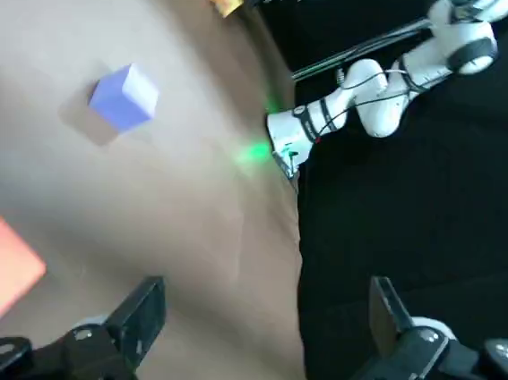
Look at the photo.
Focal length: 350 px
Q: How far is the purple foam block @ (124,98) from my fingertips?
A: 0.393 m
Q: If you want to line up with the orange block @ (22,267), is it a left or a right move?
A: left
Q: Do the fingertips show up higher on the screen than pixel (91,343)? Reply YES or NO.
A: YES
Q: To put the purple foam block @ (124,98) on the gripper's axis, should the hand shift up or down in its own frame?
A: up
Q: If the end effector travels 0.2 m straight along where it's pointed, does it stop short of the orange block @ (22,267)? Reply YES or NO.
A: NO
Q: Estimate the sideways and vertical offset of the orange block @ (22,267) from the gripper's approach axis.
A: left: 0.207 m, down: 0.043 m
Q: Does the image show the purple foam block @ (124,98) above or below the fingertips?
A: above
